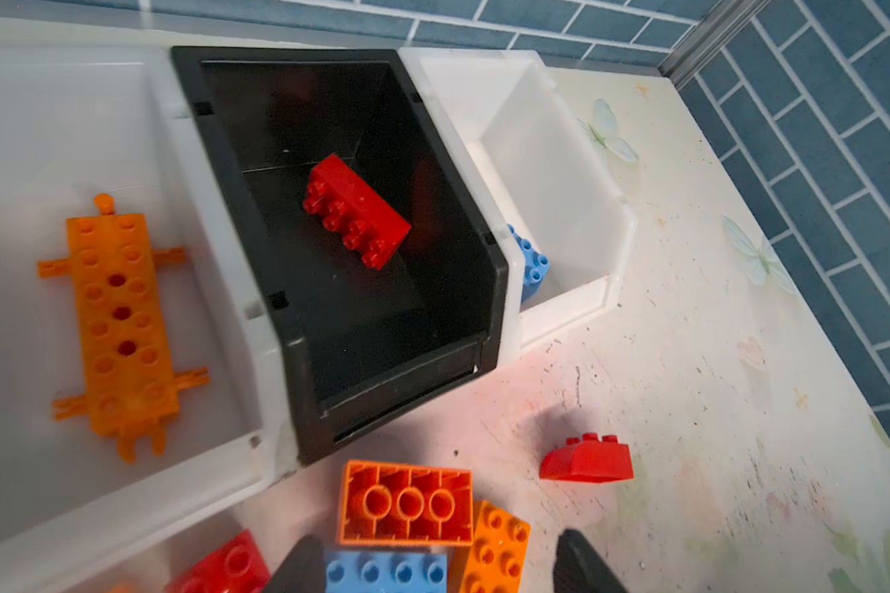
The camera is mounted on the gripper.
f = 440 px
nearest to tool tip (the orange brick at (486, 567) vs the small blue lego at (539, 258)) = orange brick
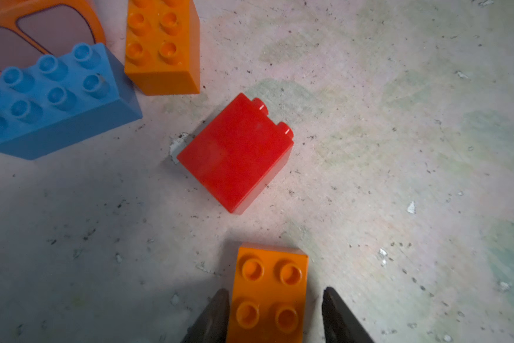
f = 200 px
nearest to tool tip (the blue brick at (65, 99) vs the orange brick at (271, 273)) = orange brick
